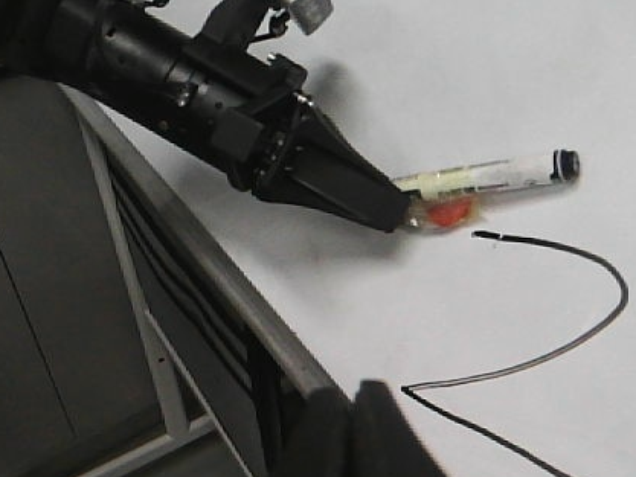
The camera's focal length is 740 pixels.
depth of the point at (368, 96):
464 mm
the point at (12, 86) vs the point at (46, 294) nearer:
The point at (12, 86)
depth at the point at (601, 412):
312 mm
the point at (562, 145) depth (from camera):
357 mm
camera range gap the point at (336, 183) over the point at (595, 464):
60 mm
